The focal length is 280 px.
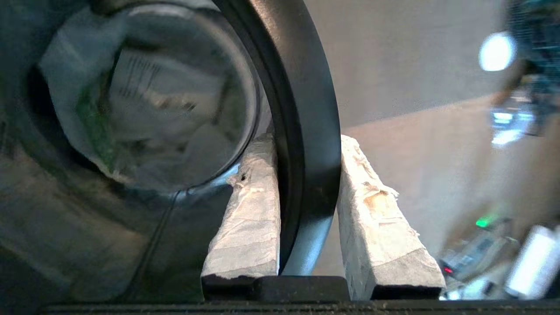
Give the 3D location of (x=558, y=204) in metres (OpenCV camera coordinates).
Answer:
(1.209, 0.191, 1.203)

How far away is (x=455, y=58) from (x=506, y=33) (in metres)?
0.175

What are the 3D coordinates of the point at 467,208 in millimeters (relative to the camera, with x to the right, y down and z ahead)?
(713, 185, 1061)

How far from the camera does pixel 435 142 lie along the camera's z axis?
2.814 feet

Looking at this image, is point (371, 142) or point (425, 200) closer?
point (371, 142)

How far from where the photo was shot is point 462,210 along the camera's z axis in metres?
1.055

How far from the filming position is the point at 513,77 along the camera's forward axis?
2.849 ft

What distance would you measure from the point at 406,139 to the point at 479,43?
33.1cm

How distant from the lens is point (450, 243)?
1.097 metres

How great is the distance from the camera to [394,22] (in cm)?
64.4

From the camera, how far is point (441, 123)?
832 mm

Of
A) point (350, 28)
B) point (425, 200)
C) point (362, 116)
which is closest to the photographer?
point (350, 28)

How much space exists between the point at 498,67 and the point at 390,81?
419 mm

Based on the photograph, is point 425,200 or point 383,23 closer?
point 383,23

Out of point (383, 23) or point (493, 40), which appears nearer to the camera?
point (383, 23)

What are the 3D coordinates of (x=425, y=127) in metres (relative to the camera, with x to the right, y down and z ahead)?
(0.428, -0.095, 0.822)

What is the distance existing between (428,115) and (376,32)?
316mm

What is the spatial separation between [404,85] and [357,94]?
14.0cm

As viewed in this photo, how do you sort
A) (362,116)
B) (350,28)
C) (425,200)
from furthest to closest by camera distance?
(425,200) > (362,116) > (350,28)

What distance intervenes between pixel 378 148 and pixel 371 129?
72 mm

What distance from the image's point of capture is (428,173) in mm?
909

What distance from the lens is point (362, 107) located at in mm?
731

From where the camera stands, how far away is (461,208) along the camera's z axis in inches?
41.27
